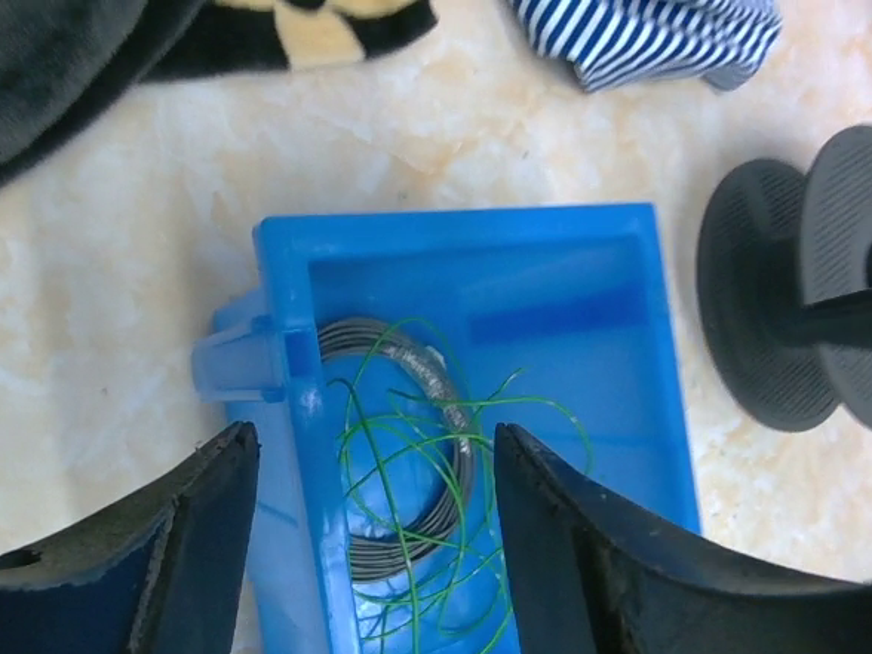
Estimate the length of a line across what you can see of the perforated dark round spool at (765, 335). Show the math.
True size ~ 18.5 cm
Edges: (741, 167), (779, 428)
Apparent size = sqrt((779 - 741)**2 + (428 - 167)**2) = 264 px
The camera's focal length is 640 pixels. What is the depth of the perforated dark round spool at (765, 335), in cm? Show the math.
Distance = focal length * true size / apparent size = 640 * 18.5 / 264 = 44.8 cm
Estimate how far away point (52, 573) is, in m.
0.065
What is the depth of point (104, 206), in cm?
25.2
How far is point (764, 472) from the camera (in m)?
0.441
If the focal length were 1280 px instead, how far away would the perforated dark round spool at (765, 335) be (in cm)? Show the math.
Distance = focal length * true size / apparent size = 1280 * 18.5 / 264 = 89.7 cm
